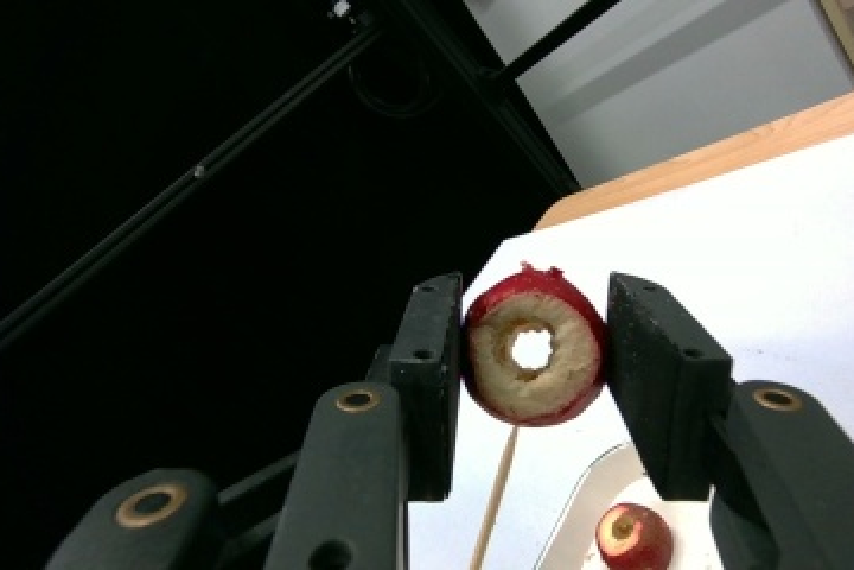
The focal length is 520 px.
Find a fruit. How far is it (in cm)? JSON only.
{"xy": [632, 528], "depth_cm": 20.9}
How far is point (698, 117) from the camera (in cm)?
150.3
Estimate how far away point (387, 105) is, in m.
1.431
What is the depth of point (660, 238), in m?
0.389
